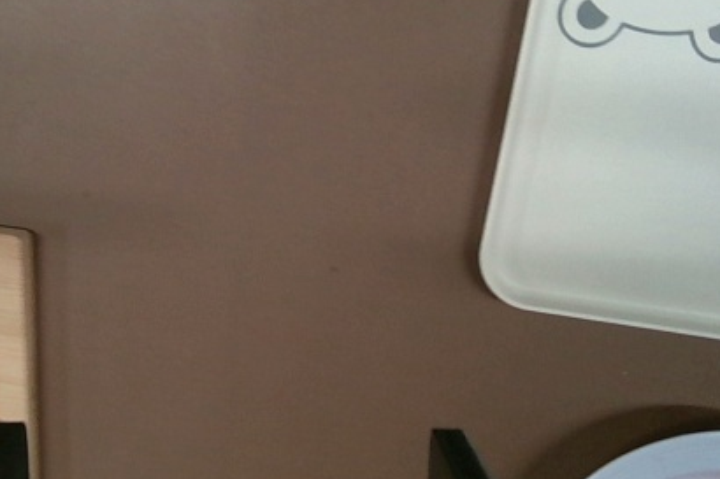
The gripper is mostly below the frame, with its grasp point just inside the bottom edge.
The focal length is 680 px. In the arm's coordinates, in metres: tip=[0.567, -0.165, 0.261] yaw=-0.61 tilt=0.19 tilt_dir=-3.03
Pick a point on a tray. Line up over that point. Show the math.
Tray: at (659, 200)
Going straight down, the gripper lands at: (317, 218)
Offset right in the picture: about 0.196 m
Offset up in the picture: about 0.014 m
Picture right, in the arm's axes = (cos(yaw), sin(yaw)) = (cos(-0.61), sin(-0.61)) = (0.820, -0.573)
Picture up, in the arm's axes = (-sin(yaw), cos(yaw)) = (0.573, 0.820)
Move = offset right * picture right + offset up * picture up = 0.196 * (0.820, -0.573) + 0.014 * (0.573, 0.820) = (0.169, -0.101) m
New position = tip + move = (0.567, -0.165) + (0.169, -0.101) = (0.736, -0.266) m
Length of the move = sqrt(0.169^2 + (-0.101)^2) = 0.197 m
Lined up already (within 0.02 m)? 0.197 >= 0.02, so no
